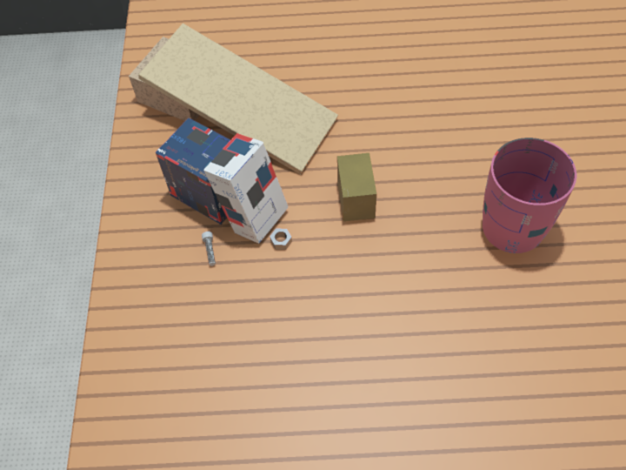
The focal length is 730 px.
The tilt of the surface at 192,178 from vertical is 1°.
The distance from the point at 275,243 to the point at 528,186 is 22.0 cm.
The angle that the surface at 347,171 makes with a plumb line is 90°.
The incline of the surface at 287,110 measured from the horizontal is 16°.
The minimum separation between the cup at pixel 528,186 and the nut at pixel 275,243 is 16.2 cm.
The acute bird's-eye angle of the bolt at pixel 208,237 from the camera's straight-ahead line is 9°.
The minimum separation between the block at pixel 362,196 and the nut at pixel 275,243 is 4.9 cm.
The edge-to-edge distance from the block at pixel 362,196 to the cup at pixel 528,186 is 8.7 cm.
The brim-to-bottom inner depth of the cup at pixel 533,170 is 7.8 cm.
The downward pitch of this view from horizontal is 58°.
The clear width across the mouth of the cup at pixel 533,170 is 6.1 cm.
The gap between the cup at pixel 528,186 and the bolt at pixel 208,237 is 22.7 cm.
